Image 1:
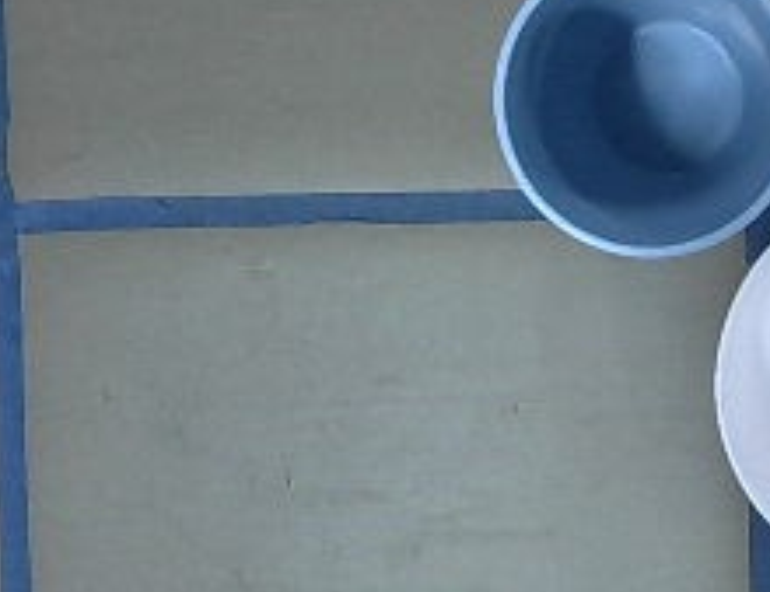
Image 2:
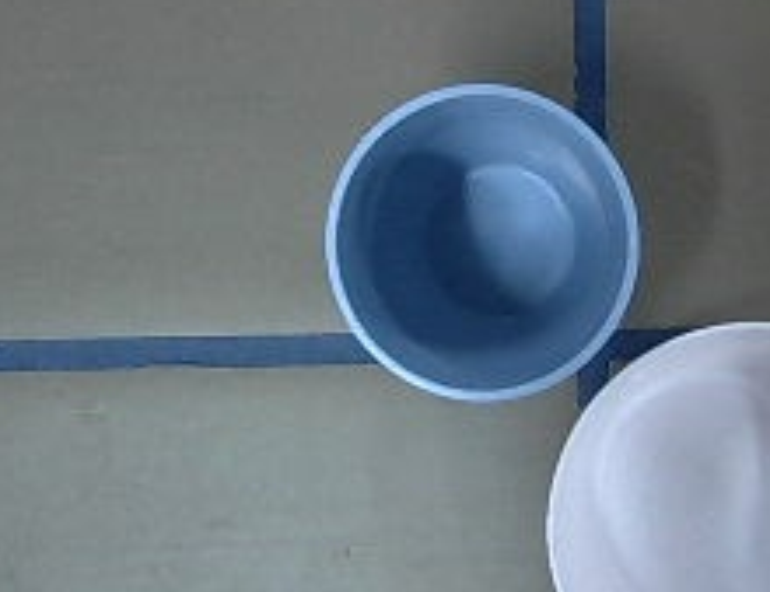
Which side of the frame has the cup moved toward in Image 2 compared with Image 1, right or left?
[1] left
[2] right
[1] left
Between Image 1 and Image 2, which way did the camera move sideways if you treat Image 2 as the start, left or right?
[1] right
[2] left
[2] left
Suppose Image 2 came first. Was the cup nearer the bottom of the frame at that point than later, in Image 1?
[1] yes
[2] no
[1] yes
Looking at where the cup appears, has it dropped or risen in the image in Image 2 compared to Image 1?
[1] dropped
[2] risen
[1] dropped
